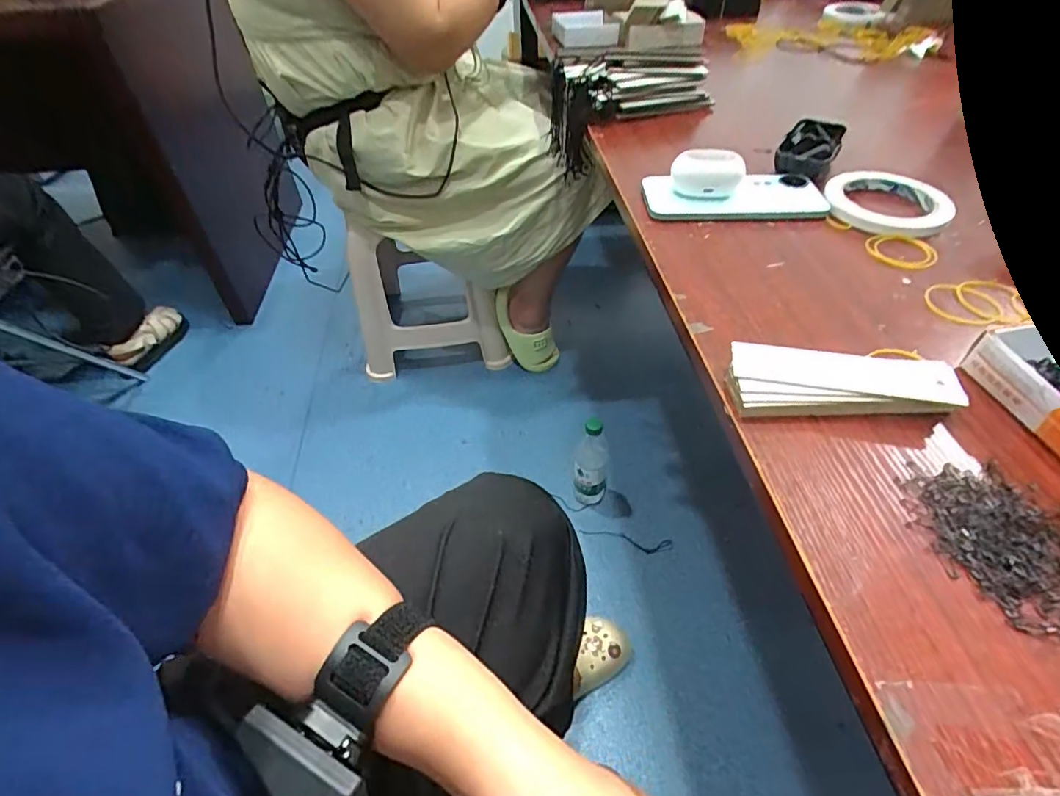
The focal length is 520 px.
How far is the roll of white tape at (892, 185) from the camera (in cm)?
47.6
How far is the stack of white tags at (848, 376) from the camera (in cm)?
31.7
